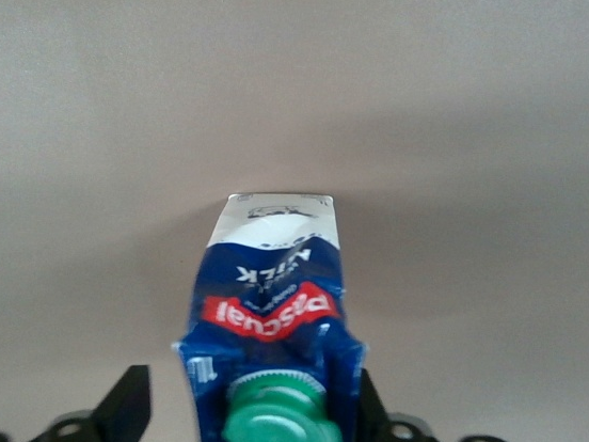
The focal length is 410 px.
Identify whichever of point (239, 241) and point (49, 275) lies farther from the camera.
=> point (49, 275)
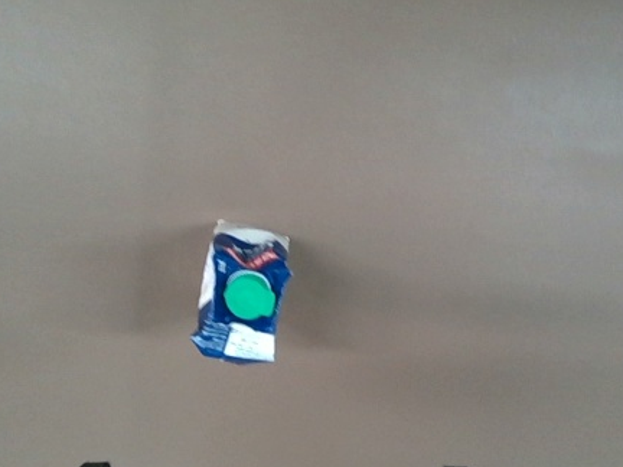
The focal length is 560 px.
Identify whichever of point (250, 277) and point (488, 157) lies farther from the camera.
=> point (488, 157)
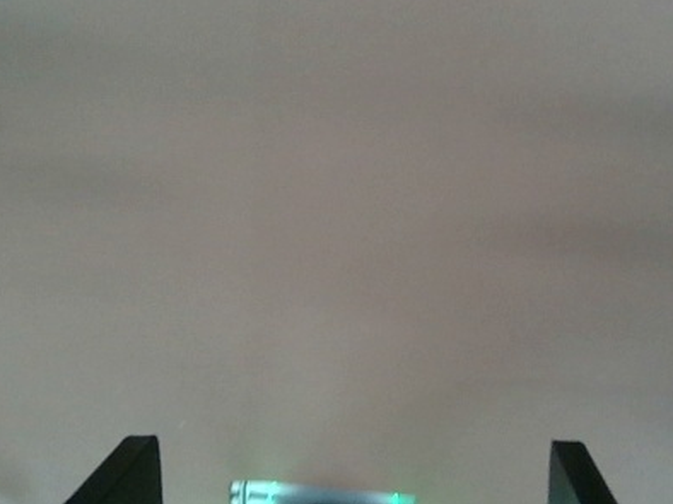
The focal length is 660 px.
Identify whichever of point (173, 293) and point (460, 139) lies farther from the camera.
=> point (173, 293)
